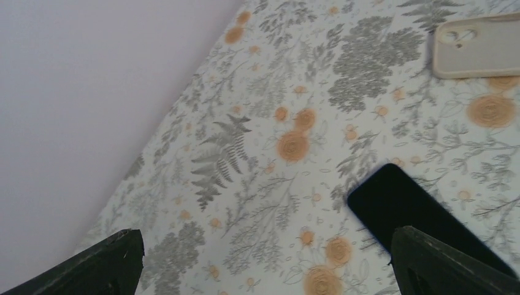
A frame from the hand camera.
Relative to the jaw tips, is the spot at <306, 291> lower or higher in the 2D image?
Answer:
Lower
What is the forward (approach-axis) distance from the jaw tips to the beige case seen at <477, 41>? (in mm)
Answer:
About 261 millimeters
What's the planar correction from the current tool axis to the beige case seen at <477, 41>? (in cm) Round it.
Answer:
Right 25 centimeters, then up 5 centimeters
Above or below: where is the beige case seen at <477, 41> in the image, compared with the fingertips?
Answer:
Above
